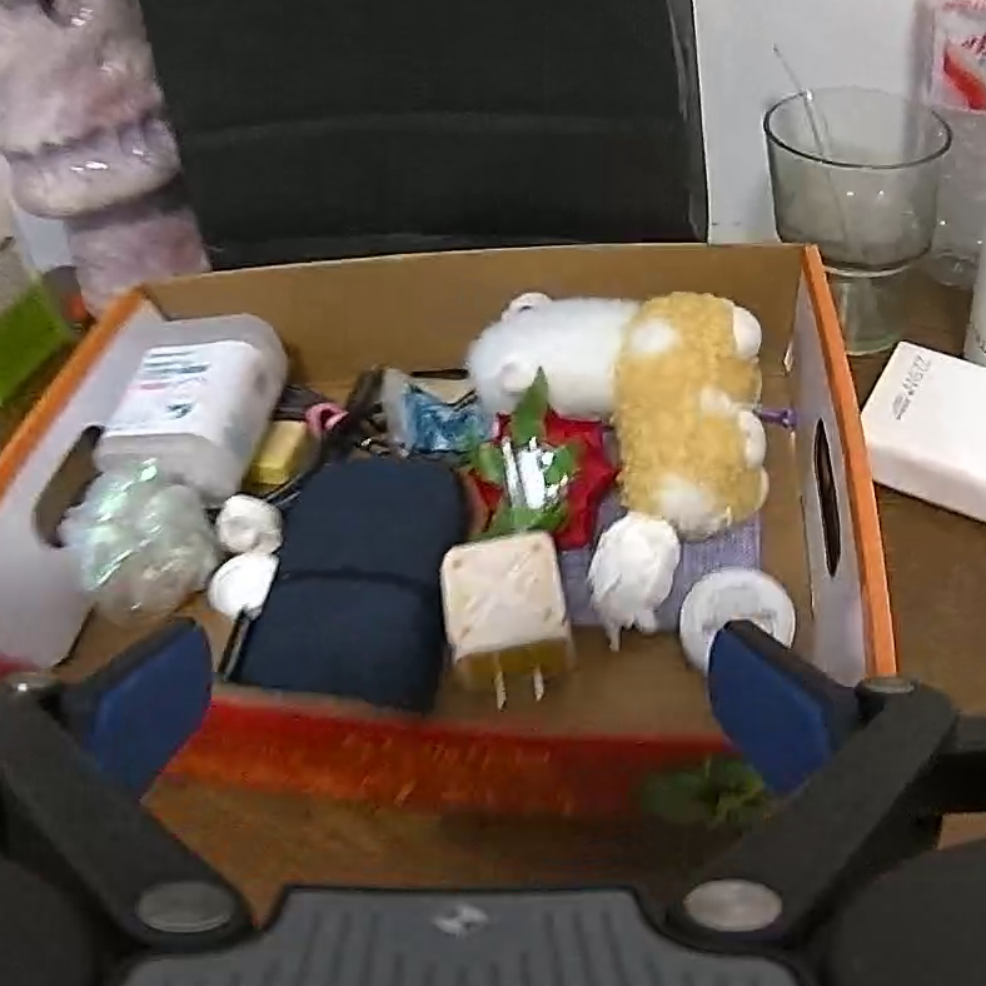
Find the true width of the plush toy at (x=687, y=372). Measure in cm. approximately 5.2 cm
